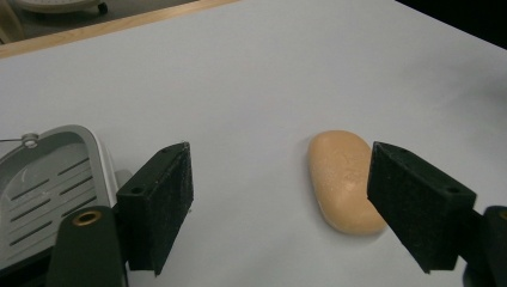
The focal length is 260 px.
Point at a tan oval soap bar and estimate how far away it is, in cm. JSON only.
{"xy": [338, 151], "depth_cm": 21.0}
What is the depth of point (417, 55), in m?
0.348
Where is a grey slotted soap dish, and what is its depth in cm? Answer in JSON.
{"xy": [56, 175], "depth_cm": 17.4}
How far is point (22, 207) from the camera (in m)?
0.165
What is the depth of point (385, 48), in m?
0.356
